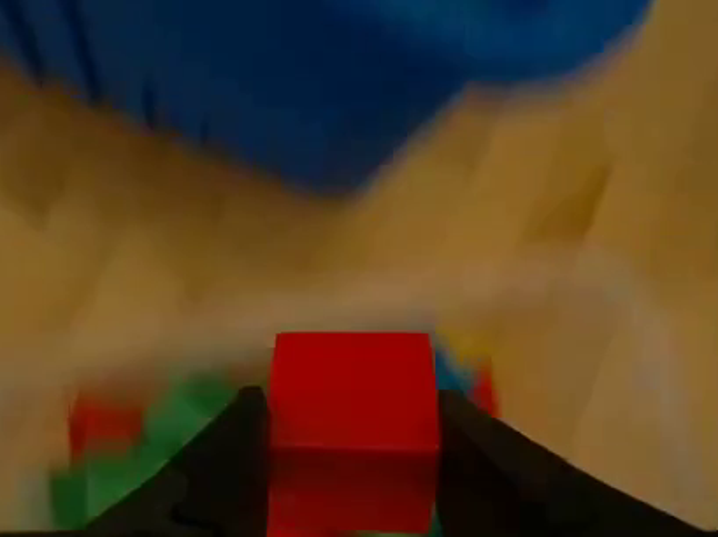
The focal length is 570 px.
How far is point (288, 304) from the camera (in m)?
0.336
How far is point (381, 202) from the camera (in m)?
0.355
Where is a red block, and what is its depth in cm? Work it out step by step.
Pixel: (351, 385)
Edge pixels: (353, 334), (353, 529)
Apparent size = 529 - 334 = 195 px
Physical size ≈ 3.7 cm
Distance from the camera = focal length * physical size / apparent size = 570 * 3.7 / 195 = 10.8 cm
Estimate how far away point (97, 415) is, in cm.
28.0
